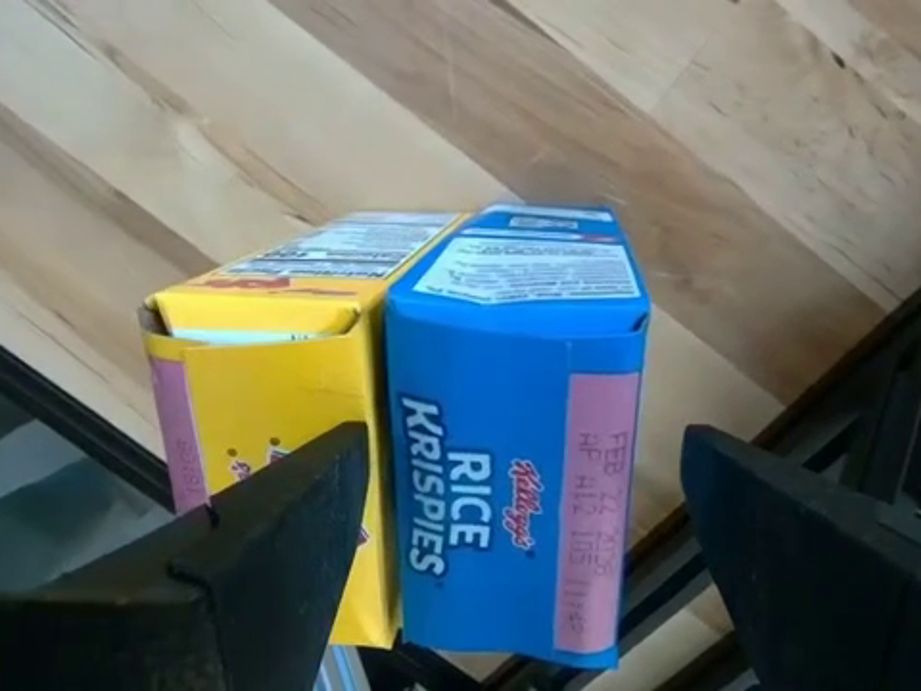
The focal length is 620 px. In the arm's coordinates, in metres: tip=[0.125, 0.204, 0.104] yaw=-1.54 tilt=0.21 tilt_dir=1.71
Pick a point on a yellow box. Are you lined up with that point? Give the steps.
Yellow box: pixel (263, 333)
Where the gripper would land: (518, 452)
Error right in the image ≈ -0.043 m
Error up in the image ≈ 0.021 m
Image right, in the arm's axes = (cos(yaw), sin(yaw)) = (cos(-1.54), sin(-1.54)) = (0.031, -1.000)
Image up, in the arm's axes = (-sin(yaw), cos(yaw)) = (1.000, 0.031)
Move = error right × image right + error up × image up = -0.043 × (0.031, -1.000) + 0.021 × (1.000, 0.031) = (0.020, 0.044) m
Target = tip + move = (0.125, 0.204) + (0.020, 0.044) = (0.145, 0.248) m
Distance to move = √(0.020² + 0.044²) = 0.048 m
Lined up (within 0.02 m)? 0.048 ≥ 0.02, so no
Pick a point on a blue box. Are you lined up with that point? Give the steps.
Blue box: pixel (519, 308)
Where the gripper would land: (518, 452)
Error right in the image ≈ -0.001 m
Error up in the image ≈ 0.027 m
Image right, in the arm's axes = (cos(yaw), sin(yaw)) = (cos(-1.54), sin(-1.54)) = (0.031, -1.000)
Image up, in the arm's axes = (-sin(yaw), cos(yaw)) = (1.000, 0.031)
Move = error right × image right + error up × image up = -0.001 × (0.031, -1.000) + 0.027 × (1.000, 0.031) = (0.027, 0.002) m
Target = tip + move = (0.125, 0.204) + (0.027, 0.002) = (0.152, 0.206) m
Distance to move = √(0.027² + 0.002²) = 0.027 m
Lined up (within 0.02 m)? 0.027 ≥ 0.02, so no
